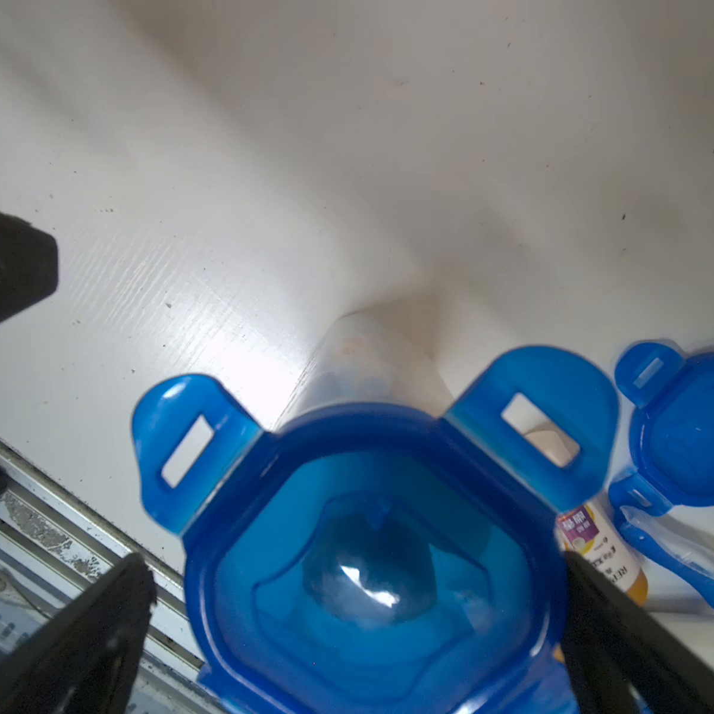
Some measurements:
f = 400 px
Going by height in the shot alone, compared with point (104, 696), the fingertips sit higher.
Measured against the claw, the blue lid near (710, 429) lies right.
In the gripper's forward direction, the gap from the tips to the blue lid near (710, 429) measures 126mm.
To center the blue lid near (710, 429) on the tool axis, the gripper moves 209mm right and 54mm down.
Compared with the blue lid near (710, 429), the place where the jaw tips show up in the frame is lower.
